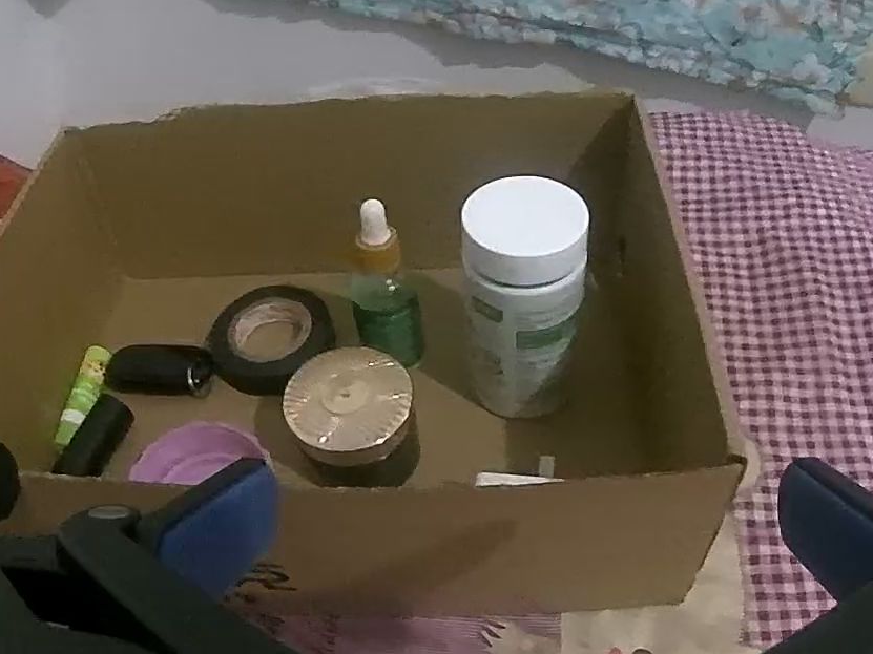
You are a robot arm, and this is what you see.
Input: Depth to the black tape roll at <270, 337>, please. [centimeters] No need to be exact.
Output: About 39 cm.
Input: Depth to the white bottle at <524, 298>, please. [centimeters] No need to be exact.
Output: About 30 cm.
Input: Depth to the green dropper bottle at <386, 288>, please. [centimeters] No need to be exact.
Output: About 35 cm.
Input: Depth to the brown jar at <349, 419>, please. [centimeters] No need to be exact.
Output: About 31 cm.
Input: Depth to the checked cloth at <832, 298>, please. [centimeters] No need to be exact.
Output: About 42 cm.
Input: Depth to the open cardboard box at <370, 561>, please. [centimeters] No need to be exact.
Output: About 25 cm.
